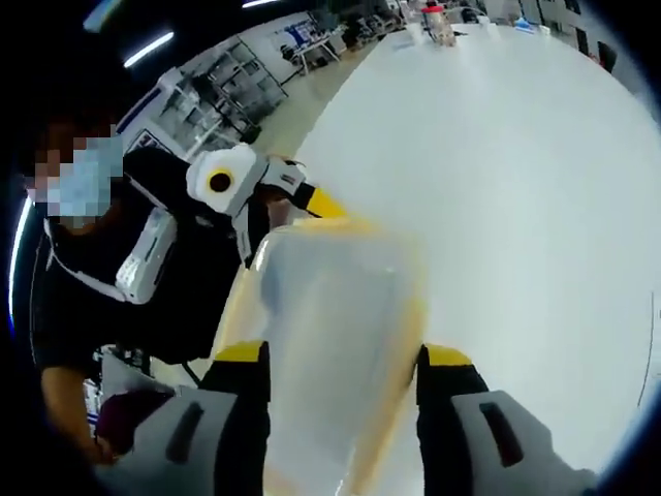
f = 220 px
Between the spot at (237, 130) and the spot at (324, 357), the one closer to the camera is the spot at (324, 357).
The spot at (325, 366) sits 19.4 cm from the camera.
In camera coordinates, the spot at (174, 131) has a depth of 214.1 cm.
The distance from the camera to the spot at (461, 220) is 19.7 cm.
